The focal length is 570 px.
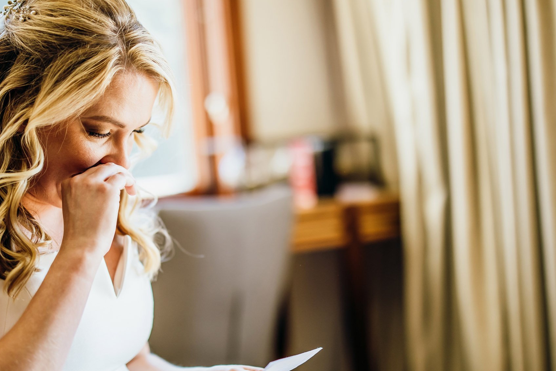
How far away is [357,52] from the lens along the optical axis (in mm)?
2126

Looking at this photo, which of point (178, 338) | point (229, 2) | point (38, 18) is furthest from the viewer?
point (229, 2)

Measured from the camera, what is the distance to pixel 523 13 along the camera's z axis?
4.59 ft

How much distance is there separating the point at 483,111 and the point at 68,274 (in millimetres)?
1293

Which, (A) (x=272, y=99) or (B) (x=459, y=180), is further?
(A) (x=272, y=99)

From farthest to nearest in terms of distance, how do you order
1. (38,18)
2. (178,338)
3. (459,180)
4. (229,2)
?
(229,2)
(459,180)
(178,338)
(38,18)

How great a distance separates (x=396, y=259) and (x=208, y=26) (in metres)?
1.14

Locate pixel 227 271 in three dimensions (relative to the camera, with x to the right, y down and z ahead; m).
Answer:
(-0.13, 0.22, 1.46)

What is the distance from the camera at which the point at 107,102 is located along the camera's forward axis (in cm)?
73

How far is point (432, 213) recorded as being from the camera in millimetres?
1768

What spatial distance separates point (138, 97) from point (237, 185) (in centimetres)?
135

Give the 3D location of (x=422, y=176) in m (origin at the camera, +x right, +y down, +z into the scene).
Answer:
(0.46, -0.03, 1.84)

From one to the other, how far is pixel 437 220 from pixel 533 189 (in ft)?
1.16

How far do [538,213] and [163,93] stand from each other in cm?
104

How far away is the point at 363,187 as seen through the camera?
80.1 inches

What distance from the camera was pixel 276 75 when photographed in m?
2.26

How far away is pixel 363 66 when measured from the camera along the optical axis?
211 centimetres

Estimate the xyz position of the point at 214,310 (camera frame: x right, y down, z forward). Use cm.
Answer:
(-16, 32, 144)

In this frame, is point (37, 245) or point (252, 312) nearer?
point (37, 245)

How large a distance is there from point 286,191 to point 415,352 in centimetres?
68

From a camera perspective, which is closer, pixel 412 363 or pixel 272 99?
pixel 412 363

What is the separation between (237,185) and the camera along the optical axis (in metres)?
2.12

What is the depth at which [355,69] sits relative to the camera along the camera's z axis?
2.13 m
